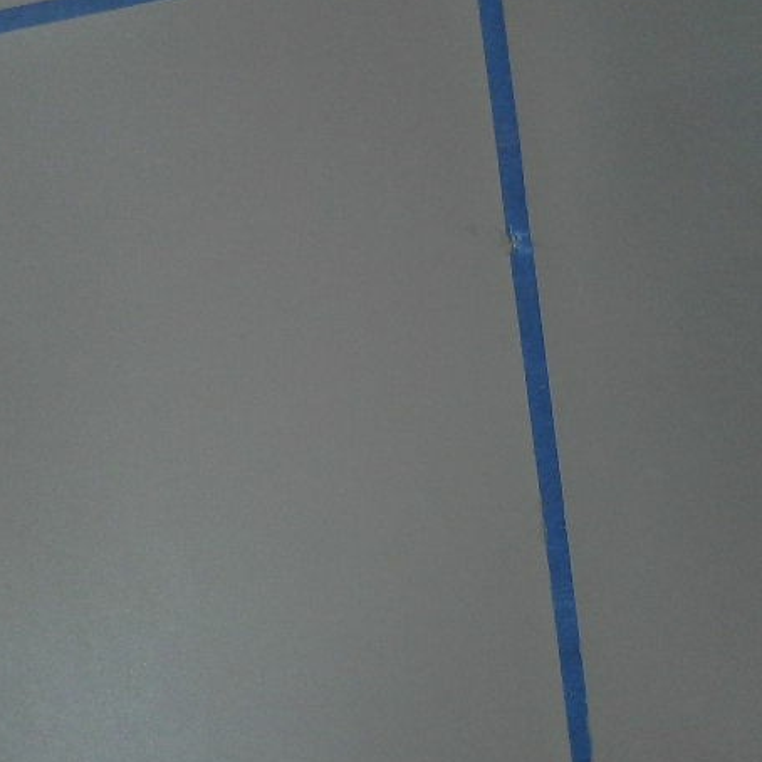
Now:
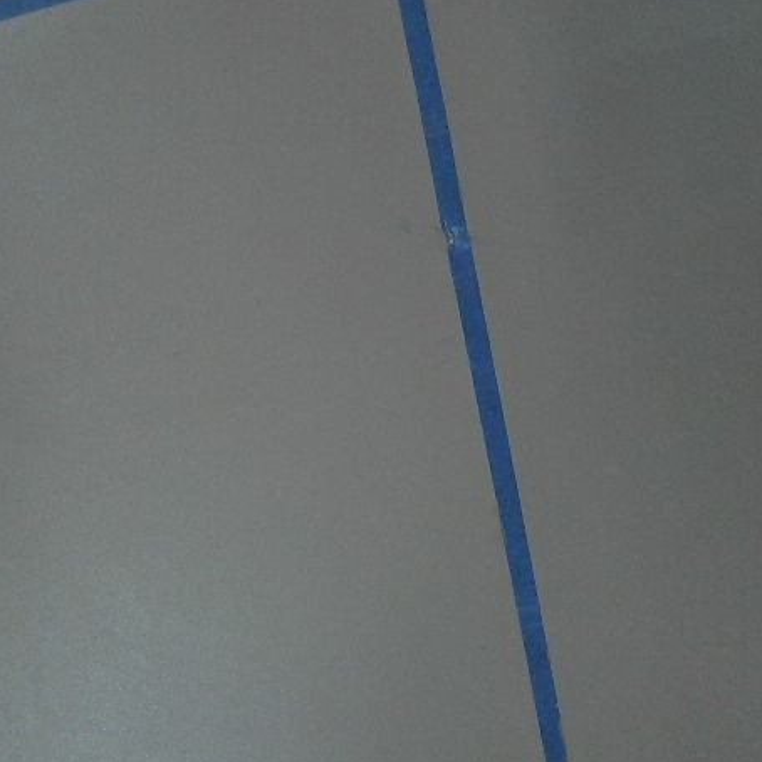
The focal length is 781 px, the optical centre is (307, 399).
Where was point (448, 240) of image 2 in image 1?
[512, 245]
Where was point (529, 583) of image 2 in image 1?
[567, 578]
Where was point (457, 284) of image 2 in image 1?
[517, 287]
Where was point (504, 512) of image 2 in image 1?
[547, 509]
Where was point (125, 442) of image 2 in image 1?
[186, 418]
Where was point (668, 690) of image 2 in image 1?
[694, 691]
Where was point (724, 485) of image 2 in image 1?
[760, 496]
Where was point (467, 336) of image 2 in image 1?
[523, 337]
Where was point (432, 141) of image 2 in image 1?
[502, 150]
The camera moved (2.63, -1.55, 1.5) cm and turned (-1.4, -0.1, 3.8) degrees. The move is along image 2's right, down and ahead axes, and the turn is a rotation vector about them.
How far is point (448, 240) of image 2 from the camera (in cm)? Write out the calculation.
Same point in image 1: (512, 245)
Lens distortion: small
Corrected for the turn = (512, 245) rotated by (1.4, 0.1, -3.8) degrees = (503, 212)
Parallax in x = 503 - 448 = 55 px
Pixels from centre = 503 - 307 = 196 px
Depth = (focal length × move right - pixels from centre × move ahead) / parallax = (781 × 2.63 - 196 × 1.5) / 55 = (2054.03 - 294) / 55 = 1760.03 / 55 = 32.0 cm
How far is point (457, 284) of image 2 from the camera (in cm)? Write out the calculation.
Same point in image 1: (517, 287)
Lens distortion: small
Corrected for the turn = (517, 287) rotated by (1.4, 0.1, -3.8) degrees = (511, 254)
Parallax in x = 511 - 457 = 54 px
Pixels from centre = 511 - 307 = 204 px
Depth = (focal length × move right - pixels from centre × move ahead) / parallax = (781 × 2.63 - 204 × 1.5) / 54 = (2054.03 - 306) / 54 = 1748.03 / 54 = 32.4 cm
